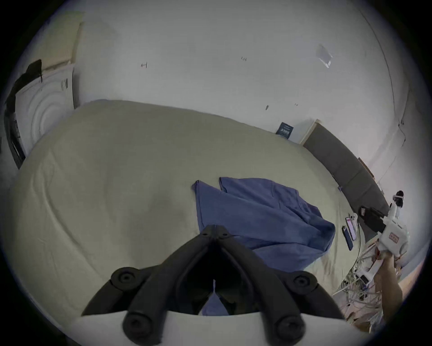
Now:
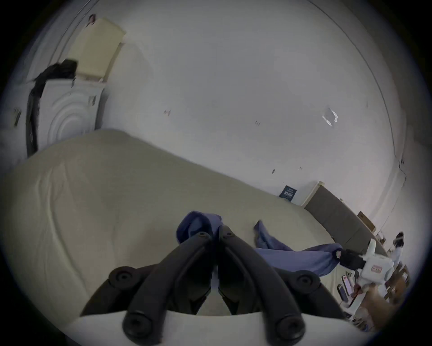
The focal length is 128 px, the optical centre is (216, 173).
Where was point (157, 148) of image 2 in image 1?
[140, 103]
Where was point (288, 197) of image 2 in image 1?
[285, 134]
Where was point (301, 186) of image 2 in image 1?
[298, 123]
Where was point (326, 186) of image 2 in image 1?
[324, 125]
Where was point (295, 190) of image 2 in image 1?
[292, 128]
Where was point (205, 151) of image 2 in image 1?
[192, 95]
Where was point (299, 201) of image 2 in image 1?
[297, 139]
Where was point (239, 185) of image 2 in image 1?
[235, 124]
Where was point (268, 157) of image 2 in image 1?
[261, 93]
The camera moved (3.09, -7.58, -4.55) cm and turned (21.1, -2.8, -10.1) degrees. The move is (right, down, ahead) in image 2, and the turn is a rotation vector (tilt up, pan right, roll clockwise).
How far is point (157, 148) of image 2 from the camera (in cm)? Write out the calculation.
Same point in image 1: (140, 103)
Lens distortion: too large to triangulate
Estimated depth ≈ 78.4 cm
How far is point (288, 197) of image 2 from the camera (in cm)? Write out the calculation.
Same point in image 1: (285, 134)
Lens distortion: too large to triangulate
Estimated depth ≈ 118.0 cm
